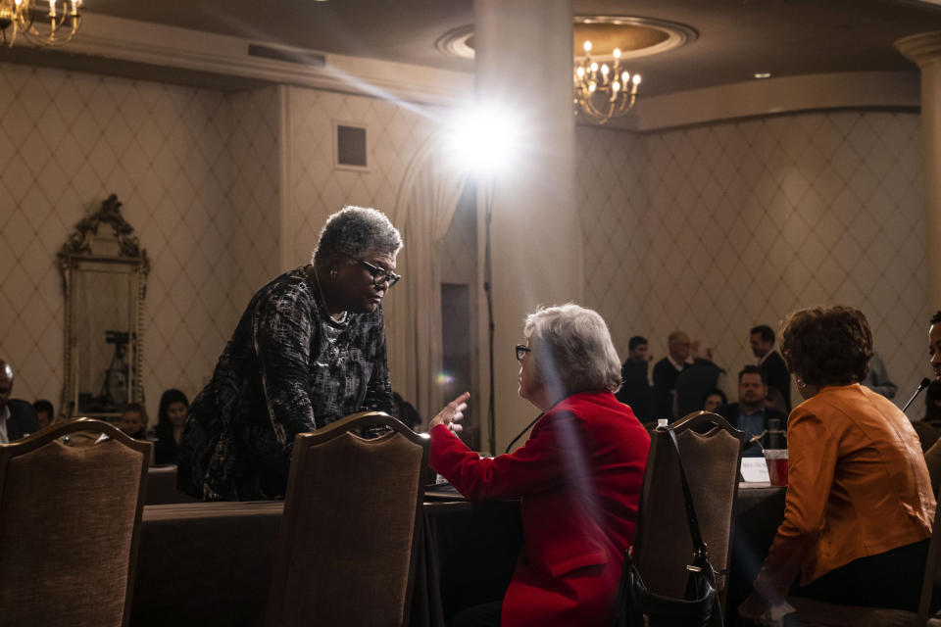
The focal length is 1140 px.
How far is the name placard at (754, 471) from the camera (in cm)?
365.2
